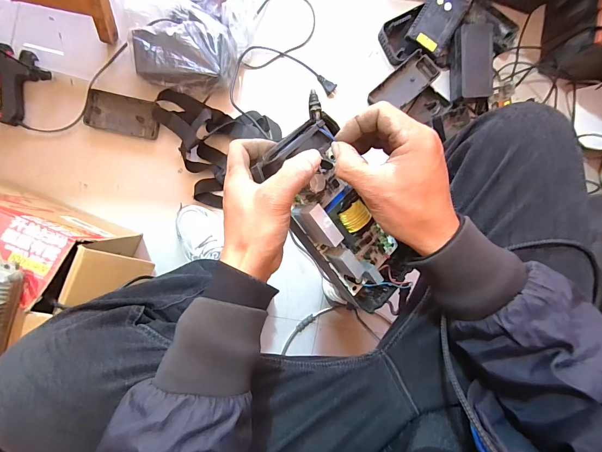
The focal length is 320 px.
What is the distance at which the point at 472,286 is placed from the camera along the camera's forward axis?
26.3 cm

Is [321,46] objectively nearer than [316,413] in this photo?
No

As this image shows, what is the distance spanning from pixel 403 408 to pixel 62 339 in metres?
0.327

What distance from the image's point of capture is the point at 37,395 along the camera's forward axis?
0.828 ft

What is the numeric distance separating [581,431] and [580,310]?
94mm

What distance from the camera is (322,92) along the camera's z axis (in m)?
0.778

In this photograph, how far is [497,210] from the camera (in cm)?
35.2

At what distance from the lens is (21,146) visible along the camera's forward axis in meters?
0.700

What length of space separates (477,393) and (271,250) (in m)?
0.238

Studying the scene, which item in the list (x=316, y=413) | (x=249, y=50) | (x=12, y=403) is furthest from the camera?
(x=249, y=50)

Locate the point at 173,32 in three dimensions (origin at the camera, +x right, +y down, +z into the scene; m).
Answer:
(-0.251, -0.380, 0.628)

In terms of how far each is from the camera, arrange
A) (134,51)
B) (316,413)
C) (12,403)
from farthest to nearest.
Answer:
(134,51) → (316,413) → (12,403)

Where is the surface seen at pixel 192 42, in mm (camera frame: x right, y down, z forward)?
(-214, -364, 633)

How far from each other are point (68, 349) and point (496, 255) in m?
0.370

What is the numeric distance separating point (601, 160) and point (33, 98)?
55.62 inches

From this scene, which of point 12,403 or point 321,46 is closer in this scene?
point 12,403

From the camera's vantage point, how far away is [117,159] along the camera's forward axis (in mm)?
727

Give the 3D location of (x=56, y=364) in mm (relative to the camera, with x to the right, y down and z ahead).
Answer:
(-201, 113, 263)

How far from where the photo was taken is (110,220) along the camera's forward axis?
0.738 m

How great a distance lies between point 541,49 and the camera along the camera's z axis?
0.844 m

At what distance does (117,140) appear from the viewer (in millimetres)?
724

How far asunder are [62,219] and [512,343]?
66.3cm

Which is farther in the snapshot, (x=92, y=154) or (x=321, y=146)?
(x=92, y=154)
